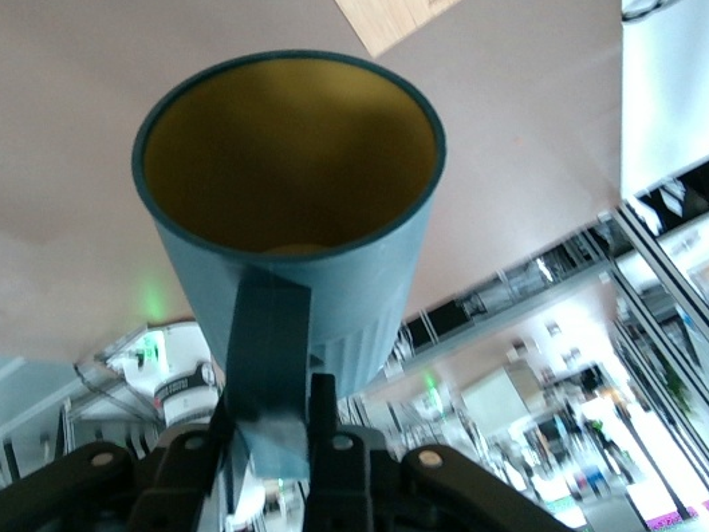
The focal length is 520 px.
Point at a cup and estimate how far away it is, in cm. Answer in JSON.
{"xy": [290, 220], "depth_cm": 21.3}
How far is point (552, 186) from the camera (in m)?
1.152
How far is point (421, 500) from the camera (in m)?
0.104
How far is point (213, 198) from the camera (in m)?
0.185
